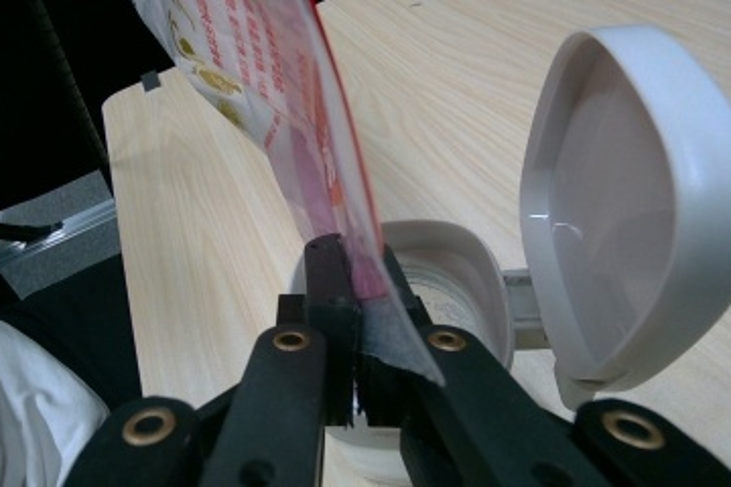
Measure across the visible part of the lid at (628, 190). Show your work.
Physical span ≈ 7.7 cm
Edge pixels: (628, 27), (628, 388)
Span in the image = 388 - 27 = 361 px
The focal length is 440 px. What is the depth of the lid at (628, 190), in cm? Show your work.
Distance from the camera = focal length · physical span / span in the image = 440 · 7.7 / 361 = 9.4 cm
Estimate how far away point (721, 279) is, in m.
0.07
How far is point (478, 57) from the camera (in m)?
0.40
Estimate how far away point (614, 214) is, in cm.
10.4
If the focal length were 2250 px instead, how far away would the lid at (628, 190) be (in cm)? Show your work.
Distance from the camera = focal length · physical span / span in the image = 2250 · 7.7 / 361 = 48.0 cm
